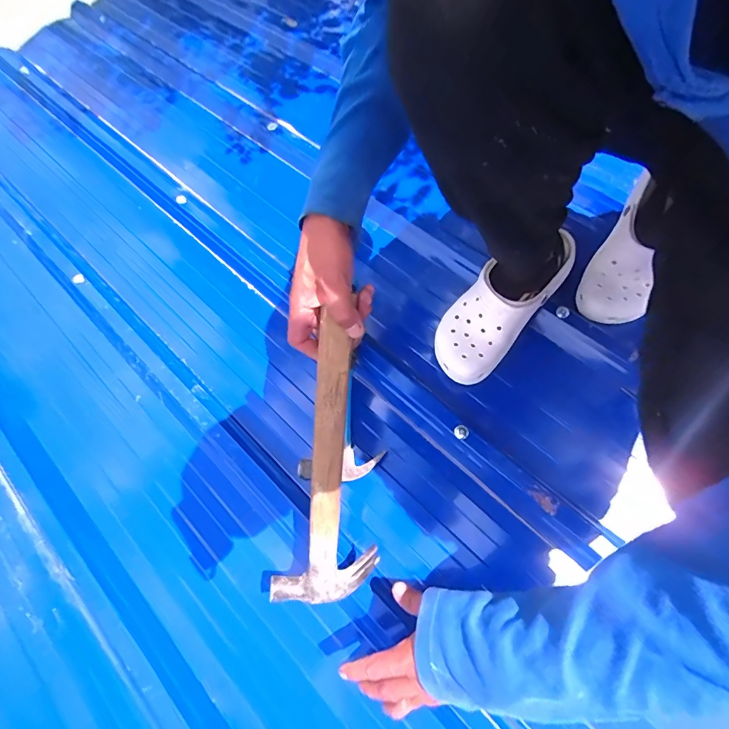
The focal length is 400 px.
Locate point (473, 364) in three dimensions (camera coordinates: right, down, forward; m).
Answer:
(0.164, 0.000, 0.595)

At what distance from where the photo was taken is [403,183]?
76.2 centimetres

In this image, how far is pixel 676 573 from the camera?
275 millimetres

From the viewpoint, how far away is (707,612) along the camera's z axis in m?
0.25

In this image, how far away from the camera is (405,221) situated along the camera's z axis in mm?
746

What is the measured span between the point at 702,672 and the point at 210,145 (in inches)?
43.15

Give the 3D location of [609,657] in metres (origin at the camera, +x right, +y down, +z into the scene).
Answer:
(0.172, 0.205, 0.278)

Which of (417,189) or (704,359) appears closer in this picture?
(704,359)

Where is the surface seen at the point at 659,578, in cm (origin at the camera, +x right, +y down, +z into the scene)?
(20.9, 15.1, 28.1)

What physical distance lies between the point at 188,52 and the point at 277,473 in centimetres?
110.9

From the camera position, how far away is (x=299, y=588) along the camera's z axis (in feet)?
1.45

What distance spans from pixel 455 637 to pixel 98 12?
1727 mm

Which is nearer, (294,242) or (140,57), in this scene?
(294,242)

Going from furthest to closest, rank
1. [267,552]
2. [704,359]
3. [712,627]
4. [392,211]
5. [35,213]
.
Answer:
[35,213] > [392,211] > [267,552] > [704,359] > [712,627]

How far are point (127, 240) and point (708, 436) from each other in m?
1.10

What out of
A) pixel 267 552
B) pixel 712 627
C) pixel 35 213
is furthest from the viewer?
pixel 35 213

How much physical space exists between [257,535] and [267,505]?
1.70 inches

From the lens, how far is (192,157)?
886 millimetres

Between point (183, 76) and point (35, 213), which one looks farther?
point (183, 76)

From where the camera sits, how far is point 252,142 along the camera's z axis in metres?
0.89

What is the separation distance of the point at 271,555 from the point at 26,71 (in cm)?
135.4

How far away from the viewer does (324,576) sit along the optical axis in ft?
1.46

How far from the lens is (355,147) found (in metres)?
0.38
